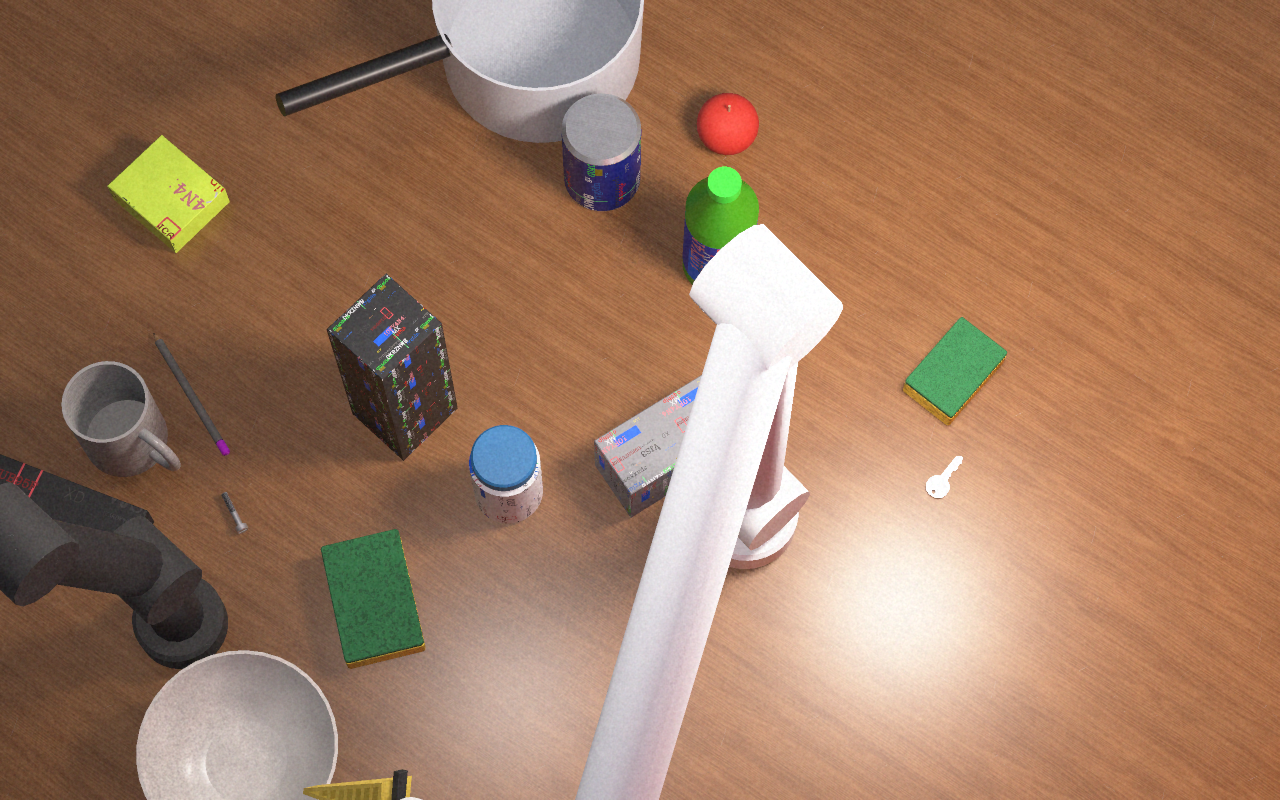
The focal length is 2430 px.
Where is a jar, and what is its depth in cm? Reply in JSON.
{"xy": [506, 474], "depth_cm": 213.5}
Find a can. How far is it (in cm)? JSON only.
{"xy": [601, 152], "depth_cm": 223.9}
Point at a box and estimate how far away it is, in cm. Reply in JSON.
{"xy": [394, 366], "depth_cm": 205.3}
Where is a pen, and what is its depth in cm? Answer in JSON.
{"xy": [191, 395], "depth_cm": 226.3}
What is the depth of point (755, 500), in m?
2.085
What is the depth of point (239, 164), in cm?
235.4
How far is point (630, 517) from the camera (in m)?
2.232
